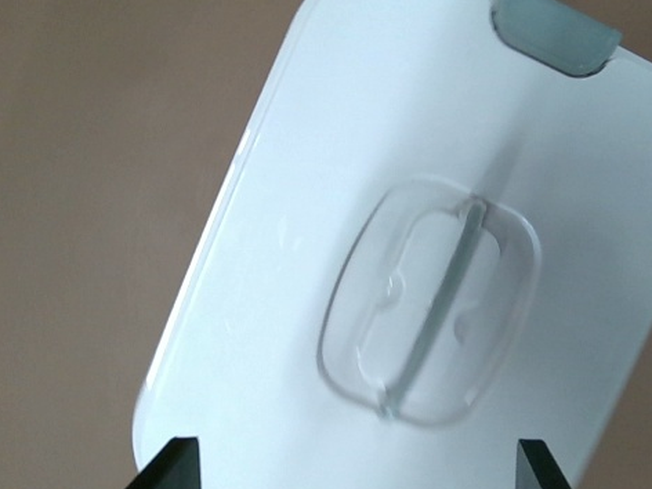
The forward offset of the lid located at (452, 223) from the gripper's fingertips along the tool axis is 11.3 cm.
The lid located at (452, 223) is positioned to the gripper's right.
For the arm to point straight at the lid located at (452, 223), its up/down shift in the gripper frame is 6.6 cm up.
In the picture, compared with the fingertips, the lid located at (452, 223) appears higher.
